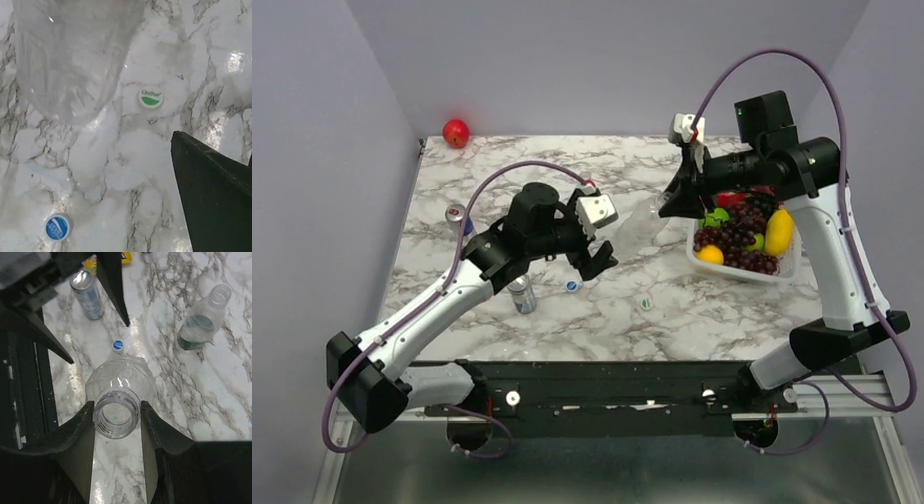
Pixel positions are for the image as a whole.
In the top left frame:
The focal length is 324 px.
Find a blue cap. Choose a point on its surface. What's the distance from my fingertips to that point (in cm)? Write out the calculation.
Where the fingertips would meet: at (79, 139), depth ≈ 14.9 cm
Blue cap: at (57, 227), depth ≈ 35.8 cm
Ahead = object depth - fingertip depth = 35.8 - 14.9 = 20.9 cm
Right of the fingertips ≈ -3.3 cm
Down from the fingertips ≈ 12.5 cm
Straight-line distance = √(ahead² + right² + down²) = √(20.9² + (-3.3)² + 12.5²) = 24.6 cm
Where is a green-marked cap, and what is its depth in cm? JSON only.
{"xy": [151, 97], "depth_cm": 40.6}
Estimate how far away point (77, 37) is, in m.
0.436
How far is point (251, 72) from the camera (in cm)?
41.3
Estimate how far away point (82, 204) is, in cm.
37.9
